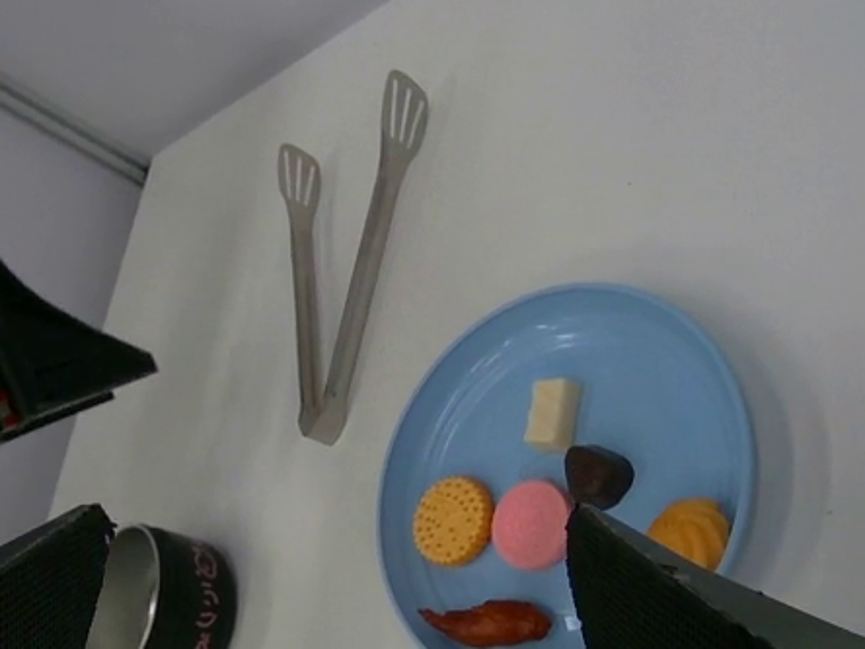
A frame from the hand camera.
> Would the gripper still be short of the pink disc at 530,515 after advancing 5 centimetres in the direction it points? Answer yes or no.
Yes.
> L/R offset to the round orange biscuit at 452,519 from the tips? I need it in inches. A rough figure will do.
Right 2 inches.
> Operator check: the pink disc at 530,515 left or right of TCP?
Right.
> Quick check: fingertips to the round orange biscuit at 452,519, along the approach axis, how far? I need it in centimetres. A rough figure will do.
13 centimetres.
